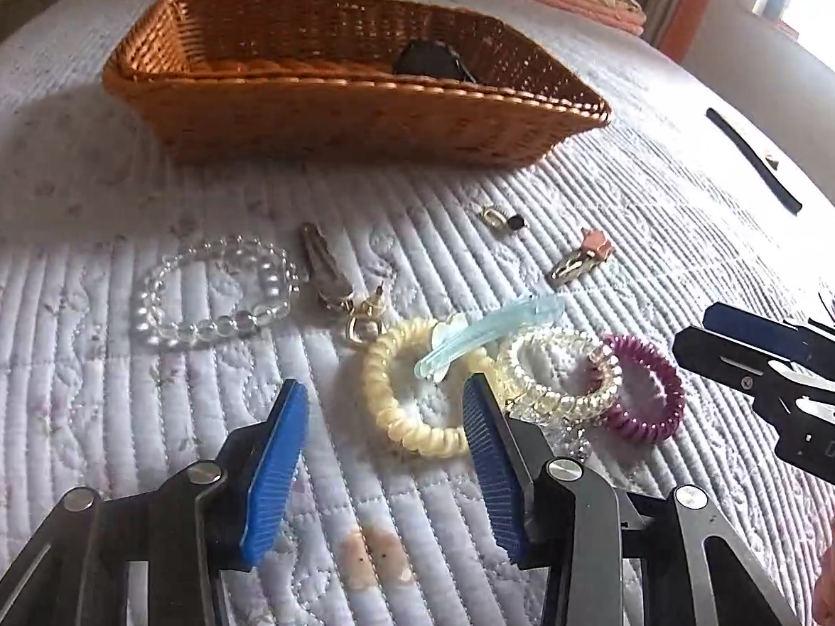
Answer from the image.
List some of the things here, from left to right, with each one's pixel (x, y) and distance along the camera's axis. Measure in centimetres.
1. clear bead bracelet: [278, 276]; 17.6 cm
2. small gold hair clip: [364, 325]; 17.0 cm
3. yellow coiled hair tie: [414, 435]; 13.4 cm
4. black object: [424, 57]; 24.2 cm
5. light blue hair clip: [451, 342]; 15.7 cm
6. small gold hair clip: [492, 217]; 23.0 cm
7. small gold hair clip: [595, 248]; 21.7 cm
8. purple coiled hair tie: [627, 425]; 15.3 cm

